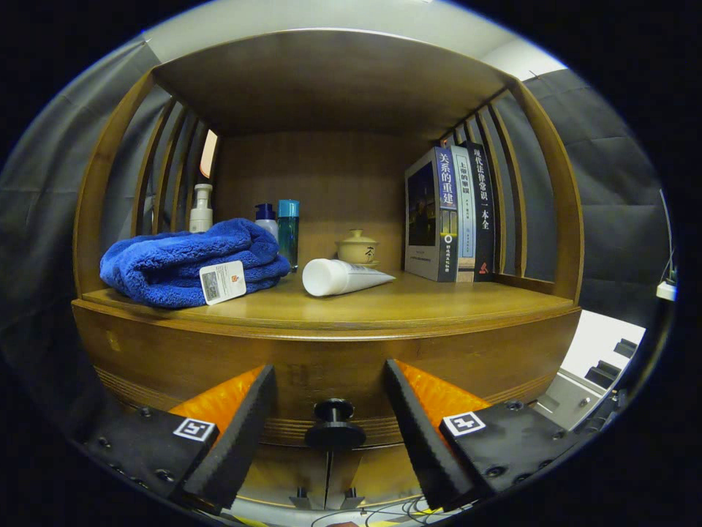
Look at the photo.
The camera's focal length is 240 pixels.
Camera-to-small lidded ceramic cup at (357,247) range in mm? A rough figure will do. Write numbers in words.
four hundred forty millimetres
the folded blue towel at (183,263) further than 400 millimetres from cam
Answer yes or no.
no
Compute the norm of the vector from the small capped bottle at (266,217) to the point at (172,353). [mm] A rough figure will do. Write numbers in words.
three hundred forty-six millimetres
Seen from the camera, which is farther off, the white tube at (341,277) or the small capped bottle at (266,217)?
the small capped bottle
So how much further back is the point at (190,137) than the countertop at (439,300), then in mm? A rough figure will do. Write numbers in words.
ninety-two millimetres
Check whether the white pump bottle at (201,208) lies at a greater depth than the point at (468,294). Answer yes or no.
yes
Which is closer to where the photo was taken from, the point at (145,227) or the point at (172,353)?
the point at (172,353)
I want the one farther from the camera, the point at (279,325) or the point at (414,303).
the point at (414,303)
